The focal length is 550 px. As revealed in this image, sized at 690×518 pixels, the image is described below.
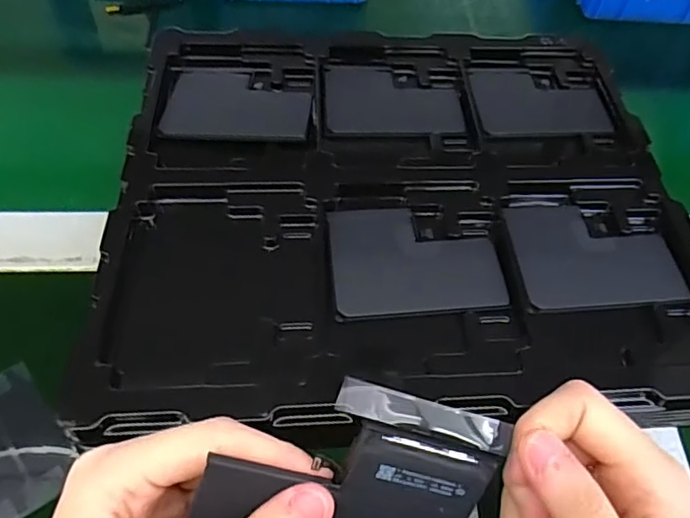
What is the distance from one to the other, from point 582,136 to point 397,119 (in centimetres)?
12.3

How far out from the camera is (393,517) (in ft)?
0.628

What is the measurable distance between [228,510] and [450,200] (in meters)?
0.207

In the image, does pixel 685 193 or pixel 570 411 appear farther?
pixel 685 193

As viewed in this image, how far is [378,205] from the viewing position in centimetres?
31.8

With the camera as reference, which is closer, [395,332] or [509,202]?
[395,332]

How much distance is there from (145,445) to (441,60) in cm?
32.3

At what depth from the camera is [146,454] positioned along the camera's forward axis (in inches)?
7.17

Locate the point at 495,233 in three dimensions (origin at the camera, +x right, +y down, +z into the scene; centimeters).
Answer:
(8.5, -1.4, 30.6)

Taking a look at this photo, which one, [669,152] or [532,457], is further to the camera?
[669,152]

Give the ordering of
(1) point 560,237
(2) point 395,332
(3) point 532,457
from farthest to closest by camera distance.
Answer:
(1) point 560,237 → (2) point 395,332 → (3) point 532,457

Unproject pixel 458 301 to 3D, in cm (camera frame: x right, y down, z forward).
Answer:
(5.9, 2.2, 28.4)

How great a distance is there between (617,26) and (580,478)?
1.556ft

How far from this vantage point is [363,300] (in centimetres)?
28.4

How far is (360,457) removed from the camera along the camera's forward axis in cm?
17.8

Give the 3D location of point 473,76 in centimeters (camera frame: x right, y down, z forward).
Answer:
(9.2, -13.0, 39.1)

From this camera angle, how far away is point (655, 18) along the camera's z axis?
0.487 m

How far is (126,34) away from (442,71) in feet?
1.011

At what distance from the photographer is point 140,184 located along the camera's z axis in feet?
1.041

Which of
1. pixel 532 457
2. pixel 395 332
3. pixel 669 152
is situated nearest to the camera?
pixel 532 457

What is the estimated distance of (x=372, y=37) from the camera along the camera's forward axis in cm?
41.0

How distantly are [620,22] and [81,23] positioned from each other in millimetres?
491

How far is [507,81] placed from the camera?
39.4 centimetres
